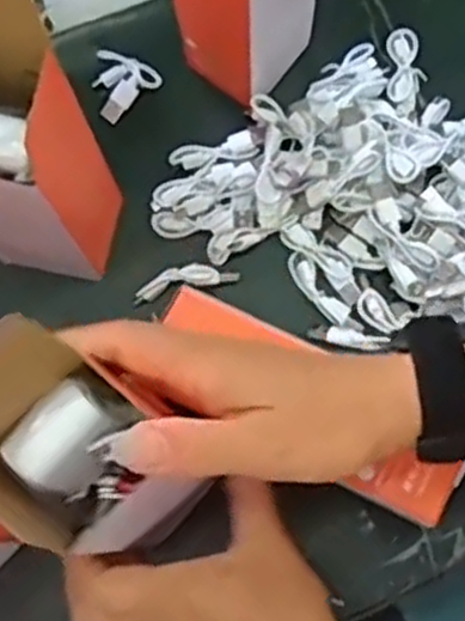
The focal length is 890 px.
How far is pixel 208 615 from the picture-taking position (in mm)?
419

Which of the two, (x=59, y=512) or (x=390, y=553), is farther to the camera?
(x=390, y=553)

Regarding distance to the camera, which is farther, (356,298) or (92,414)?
(356,298)

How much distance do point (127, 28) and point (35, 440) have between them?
32.5cm

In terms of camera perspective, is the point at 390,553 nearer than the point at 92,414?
No

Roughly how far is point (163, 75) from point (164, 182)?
7.1 centimetres

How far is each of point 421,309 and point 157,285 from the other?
0.160 m

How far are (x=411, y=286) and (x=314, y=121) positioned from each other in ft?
0.392

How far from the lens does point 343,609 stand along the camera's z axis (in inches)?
19.92

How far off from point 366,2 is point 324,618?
392mm

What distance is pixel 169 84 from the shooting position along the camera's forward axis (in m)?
0.569

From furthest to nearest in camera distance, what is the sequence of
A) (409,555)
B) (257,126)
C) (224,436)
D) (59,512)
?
(257,126), (409,555), (59,512), (224,436)

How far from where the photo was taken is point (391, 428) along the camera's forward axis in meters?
0.350

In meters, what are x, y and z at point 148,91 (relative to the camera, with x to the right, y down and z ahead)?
(-0.053, -0.140, 0.566)

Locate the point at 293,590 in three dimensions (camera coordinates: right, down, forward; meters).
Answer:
(0.030, 0.134, 0.432)

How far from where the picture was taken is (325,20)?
23.07 inches

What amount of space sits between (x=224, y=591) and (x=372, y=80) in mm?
324

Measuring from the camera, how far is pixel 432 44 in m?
0.577

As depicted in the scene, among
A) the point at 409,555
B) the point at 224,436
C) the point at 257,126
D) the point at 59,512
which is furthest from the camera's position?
the point at 257,126

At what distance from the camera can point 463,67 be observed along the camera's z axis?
575mm

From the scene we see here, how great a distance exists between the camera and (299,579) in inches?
17.16

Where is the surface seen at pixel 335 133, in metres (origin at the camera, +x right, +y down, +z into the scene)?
(0.064, -0.110, 0.546)

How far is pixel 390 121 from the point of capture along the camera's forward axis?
553 mm
